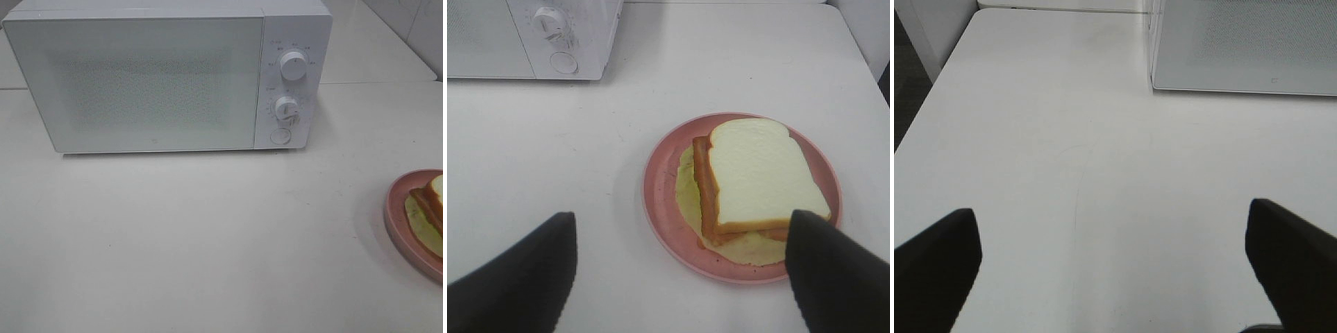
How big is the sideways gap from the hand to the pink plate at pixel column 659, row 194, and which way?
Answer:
Left by 0.019m.
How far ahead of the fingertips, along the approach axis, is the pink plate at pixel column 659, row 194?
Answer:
~0.252m.
